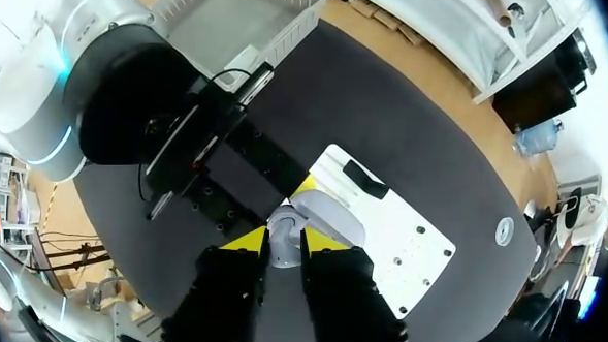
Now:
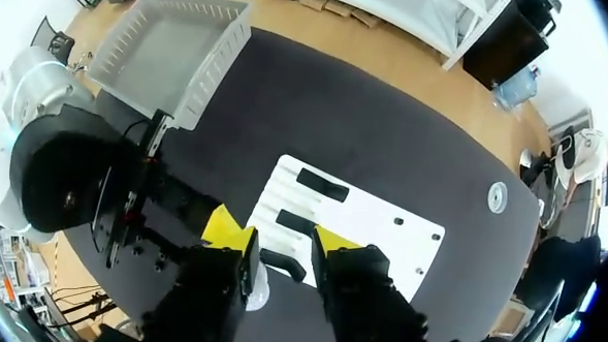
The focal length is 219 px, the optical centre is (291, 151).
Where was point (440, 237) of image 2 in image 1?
[450, 254]
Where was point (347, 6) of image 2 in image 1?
[395, 20]
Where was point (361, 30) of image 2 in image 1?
[404, 45]
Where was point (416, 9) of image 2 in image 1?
[460, 38]
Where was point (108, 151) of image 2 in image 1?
[198, 89]
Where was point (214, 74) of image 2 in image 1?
[281, 51]
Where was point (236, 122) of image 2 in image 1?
[292, 103]
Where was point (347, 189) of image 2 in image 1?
[386, 189]
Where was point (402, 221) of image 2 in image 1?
[423, 231]
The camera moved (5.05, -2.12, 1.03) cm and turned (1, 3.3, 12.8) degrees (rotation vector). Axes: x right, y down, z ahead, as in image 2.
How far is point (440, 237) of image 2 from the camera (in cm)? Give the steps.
In image 1: (450, 254)
Lens distortion: too large to triangulate
Depth: about 27.2 cm
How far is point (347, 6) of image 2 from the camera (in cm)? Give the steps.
In image 1: (395, 20)
Lens distortion: too large to triangulate
Depth: about 120.4 cm
